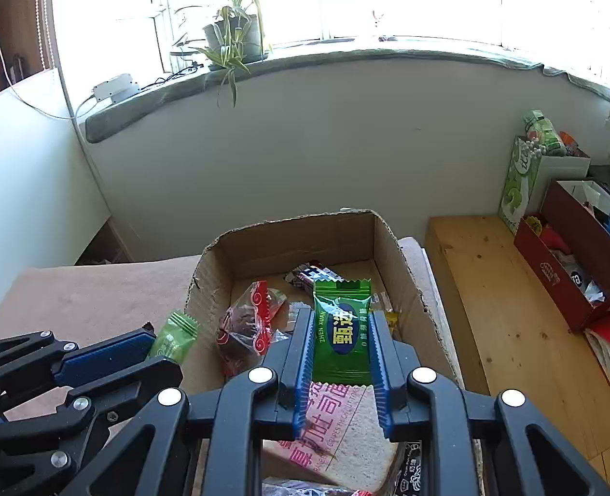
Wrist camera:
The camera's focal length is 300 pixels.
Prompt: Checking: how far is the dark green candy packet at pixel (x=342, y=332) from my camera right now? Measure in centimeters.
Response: Depth: 11.4 centimeters.

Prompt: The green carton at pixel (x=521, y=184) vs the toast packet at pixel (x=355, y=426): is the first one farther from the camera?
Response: yes

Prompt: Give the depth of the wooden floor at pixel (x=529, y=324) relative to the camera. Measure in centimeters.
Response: Its depth is about 45.2 centimeters.

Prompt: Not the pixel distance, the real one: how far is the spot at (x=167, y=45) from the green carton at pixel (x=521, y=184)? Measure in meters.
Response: Around 1.516 meters.

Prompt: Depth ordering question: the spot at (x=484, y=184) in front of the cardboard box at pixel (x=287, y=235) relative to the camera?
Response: no

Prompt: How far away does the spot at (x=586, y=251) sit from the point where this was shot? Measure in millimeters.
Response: The depth is 405 millimeters.

